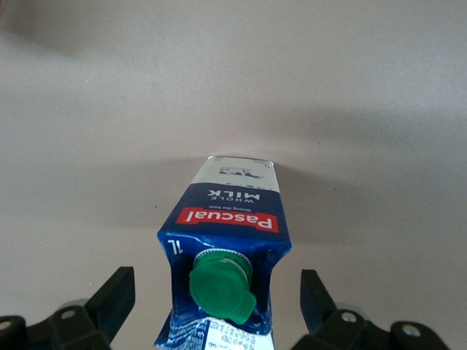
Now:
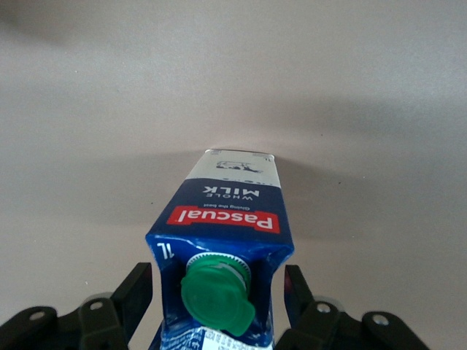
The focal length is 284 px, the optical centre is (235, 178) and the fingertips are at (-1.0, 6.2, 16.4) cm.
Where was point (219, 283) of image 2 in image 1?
[224, 275]
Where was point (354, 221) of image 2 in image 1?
[350, 225]
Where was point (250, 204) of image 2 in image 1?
[251, 206]
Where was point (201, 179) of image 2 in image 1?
[206, 183]
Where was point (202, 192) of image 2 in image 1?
[207, 195]
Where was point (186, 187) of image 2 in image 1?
[192, 191]
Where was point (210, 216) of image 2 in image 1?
[215, 216]
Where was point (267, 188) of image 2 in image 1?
[267, 192]
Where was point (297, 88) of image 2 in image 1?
[295, 99]
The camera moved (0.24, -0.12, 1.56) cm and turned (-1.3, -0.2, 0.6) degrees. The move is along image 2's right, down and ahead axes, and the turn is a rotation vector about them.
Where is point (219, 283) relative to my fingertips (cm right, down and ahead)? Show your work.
Match in image 1: (224, 275)
Lens distortion: small
With the camera's turn undone = (224, 275) rotated by (1.3, 0.2, -0.6) degrees = (226, 268)
Disparity in y = 268 − 283 = -15 px
Pixels from centre = 268 − 178 = 90 px
Depth = (focal length × move down − pixels from centre × move ahead) ÷ disparity = (284 × (-0.12) − 90 × 1.56) ÷ (-15) = (-34.08 − 140.4) ÷ (-15) = -174.48 ÷ (-15) = 11.6 cm
Right of the camera = (x − centre x) × depth ÷ focal length = (219 − 235) × 11.6 ÷ 284 = -0.7 cm
Down from the camera = (y − centre y) × depth ÷ focal length = (283 − 178) × 11.6 ÷ 284 = 4.3 cm
Offset = (right, down, depth) − fingertips = (-0.7, 4.3, 11.6) − (-1.0, 6.2, 16.4) = (0.3, -1.9, -4.8) cm
Is that point where the fingertips would close? no
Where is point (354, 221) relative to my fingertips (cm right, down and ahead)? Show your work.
Match in image 1: (350, 225)
Lens distortion: small
With the camera's turn undone = (350, 225) rotated by (1.3, 0.2, -0.6) degrees = (351, 217)
Disparity in y = 217 − 221 = -4 px, too small to triangulate
Depth ≈ 32.7 cm
Right of the camera = (x − centre x) × depth ÷ focal length = (354 − 235) × 32.7 ÷ 284 = 13.7 cm
Down from the camera = (y − centre y) × depth ÷ focal length = (221 − 178) × 32.7 ÷ 284 = 5.0 cm
Offset = (right, down, depth) − fingertips = (13.7, 5.0, 32.7) − (-1.0, 6.2, 16.4) = (14.7, -1.2, 16.3) cm
Is that point where the fingertips would close? no
